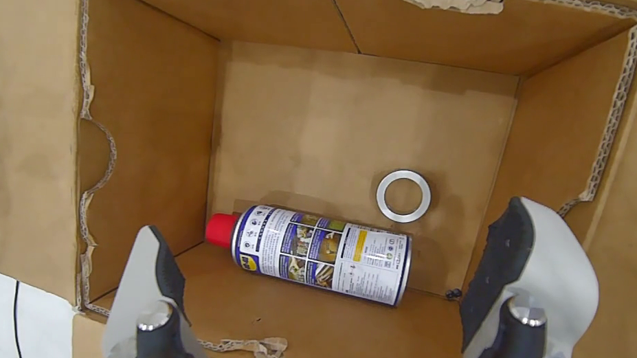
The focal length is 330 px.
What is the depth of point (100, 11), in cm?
19.6
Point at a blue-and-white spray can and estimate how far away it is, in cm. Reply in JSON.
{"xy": [319, 254], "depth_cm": 27.9}
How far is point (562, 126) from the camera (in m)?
0.19
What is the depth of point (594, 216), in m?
0.15
